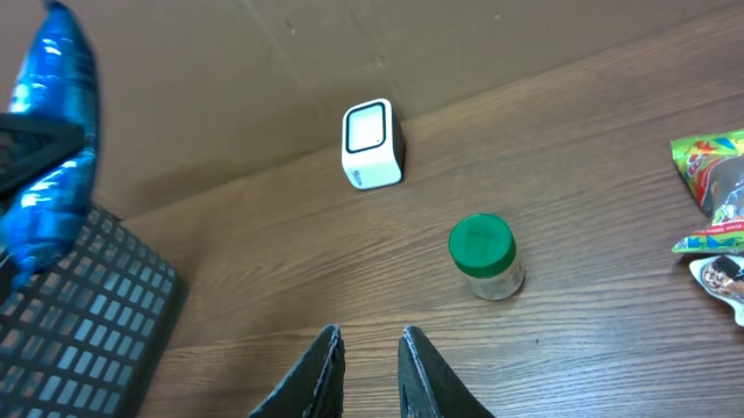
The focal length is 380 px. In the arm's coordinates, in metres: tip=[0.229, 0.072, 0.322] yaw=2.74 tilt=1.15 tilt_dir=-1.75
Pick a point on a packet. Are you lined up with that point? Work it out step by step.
Packet: pixel (716, 271)
Spot straight below the gripper: below the image
Offset right in the image: about 0.191 m
Offset up in the image: about 0.131 m
Image right, in the arm's axes = (cos(yaw), sin(yaw)) = (cos(2.74), sin(2.74)) = (-0.920, 0.391)
Image up, in the arm's axes = (-sin(yaw), cos(yaw)) = (-0.391, -0.920)
Move = offset right * image right + offset up * image up = 0.191 * (-0.920, 0.391) + 0.131 * (-0.391, -0.920) = (-0.227, -0.046) m
Target = tip + move = (0.229, 0.072) + (-0.227, -0.046) = (0.002, 0.026) m
Distance to move = sqrt((-0.227)^2 + (-0.046)^2) = 0.232 m
Lined up (within 0.02 m)? 0.232 >= 0.02, so no
